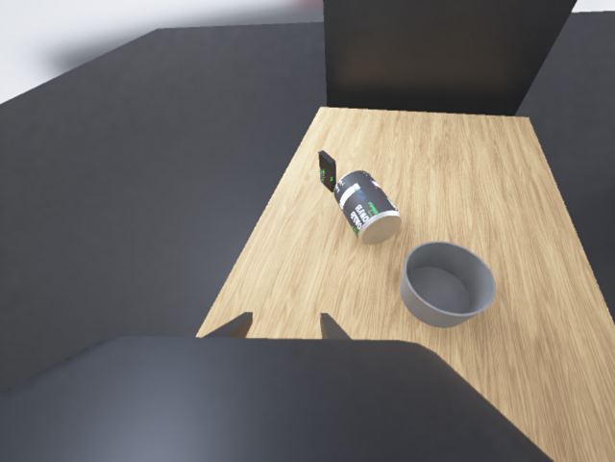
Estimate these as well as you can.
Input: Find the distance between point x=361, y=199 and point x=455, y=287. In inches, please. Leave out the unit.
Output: 7.1
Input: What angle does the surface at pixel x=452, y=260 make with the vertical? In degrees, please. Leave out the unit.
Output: 6
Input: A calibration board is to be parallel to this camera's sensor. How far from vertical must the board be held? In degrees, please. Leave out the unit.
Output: 51
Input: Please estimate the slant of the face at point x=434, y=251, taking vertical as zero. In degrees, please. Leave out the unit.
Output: 5
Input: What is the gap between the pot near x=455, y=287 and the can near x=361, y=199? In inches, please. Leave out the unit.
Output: 2.1
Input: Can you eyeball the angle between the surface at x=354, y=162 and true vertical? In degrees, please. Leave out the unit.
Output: 90
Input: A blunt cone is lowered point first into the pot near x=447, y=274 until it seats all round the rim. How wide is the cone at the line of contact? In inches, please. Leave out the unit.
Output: 3.8
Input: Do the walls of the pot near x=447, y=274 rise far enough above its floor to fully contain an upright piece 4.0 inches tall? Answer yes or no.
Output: No.
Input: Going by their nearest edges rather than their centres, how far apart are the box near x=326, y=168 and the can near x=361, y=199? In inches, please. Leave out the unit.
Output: 1.4
